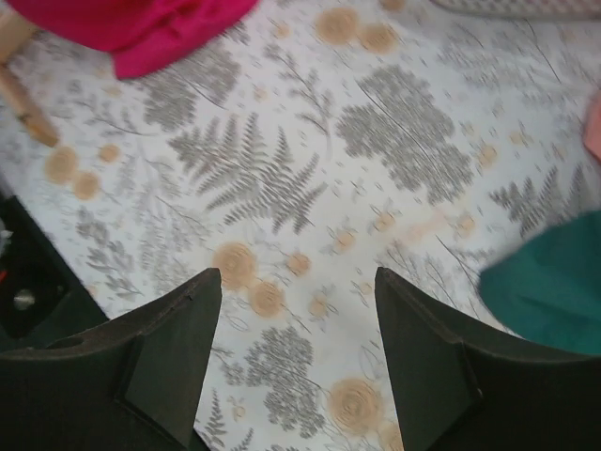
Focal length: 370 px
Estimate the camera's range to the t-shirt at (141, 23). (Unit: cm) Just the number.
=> 35.2
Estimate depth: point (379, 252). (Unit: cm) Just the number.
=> 29.4
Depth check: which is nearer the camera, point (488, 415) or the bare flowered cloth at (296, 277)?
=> point (488, 415)
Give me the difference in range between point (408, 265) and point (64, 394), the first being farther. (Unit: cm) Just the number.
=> 23.6
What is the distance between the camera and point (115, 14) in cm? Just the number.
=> 34.2
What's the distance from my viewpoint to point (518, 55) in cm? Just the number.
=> 30.0
